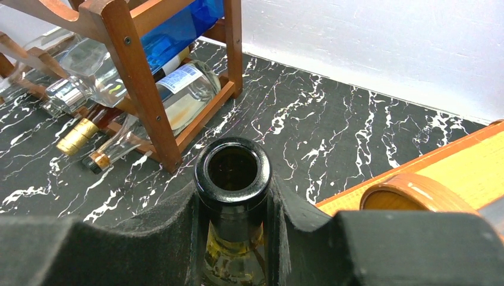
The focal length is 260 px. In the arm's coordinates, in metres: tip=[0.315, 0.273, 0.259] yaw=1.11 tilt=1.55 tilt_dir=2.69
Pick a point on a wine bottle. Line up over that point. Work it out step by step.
Wine bottle: pixel (233, 170)
Going straight down, the gripper lands at: (247, 274)
Offset right in the picture ≈ 0.000 m
Offset up in the picture ≈ -0.021 m, ignoring height (the point only appears above the landing spot because of the viewpoint)
Picture right, in the arm's axes = (cos(yaw), sin(yaw)) = (cos(1.11), sin(1.11)) = (0.445, 0.896)
Picture up, in the arm's axes = (-sin(yaw), cos(yaw)) = (-0.896, 0.445)
Move = offset right × picture right + offset up × picture up = 0.000 × (0.445, 0.896) + (-0.021) × (-0.896, 0.445) = (0.019, -0.009) m
Goal = tip + move = (0.315, 0.273) + (0.019, -0.009) = (0.334, 0.264) m
Distance to move = √(0.019² + (-0.009)²) = 0.021 m
Lined up to begin with (within 0.02 m)? 0.021 ≥ 0.02, so no
